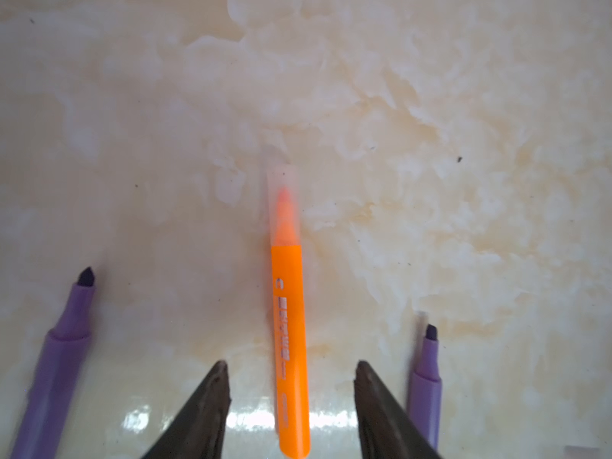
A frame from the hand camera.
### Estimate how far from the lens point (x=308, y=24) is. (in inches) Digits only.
5.4

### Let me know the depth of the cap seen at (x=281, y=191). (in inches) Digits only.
5.2

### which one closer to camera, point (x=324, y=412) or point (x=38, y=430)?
point (x=38, y=430)

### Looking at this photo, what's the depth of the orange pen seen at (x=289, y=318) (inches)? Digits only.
4.7

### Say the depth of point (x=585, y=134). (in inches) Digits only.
7.9

